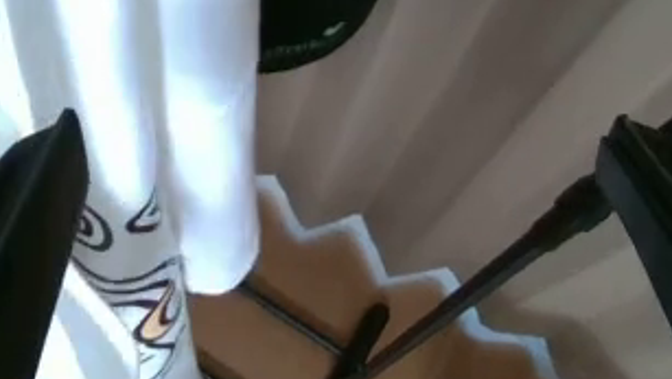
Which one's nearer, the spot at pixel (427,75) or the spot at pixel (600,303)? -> the spot at pixel (427,75)
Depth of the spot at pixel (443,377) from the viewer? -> 1.31 meters
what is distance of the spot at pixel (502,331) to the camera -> 1.36 meters
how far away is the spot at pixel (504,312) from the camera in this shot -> 1.29 meters
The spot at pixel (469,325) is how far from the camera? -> 1.36 meters
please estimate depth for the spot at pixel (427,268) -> 1.26 meters
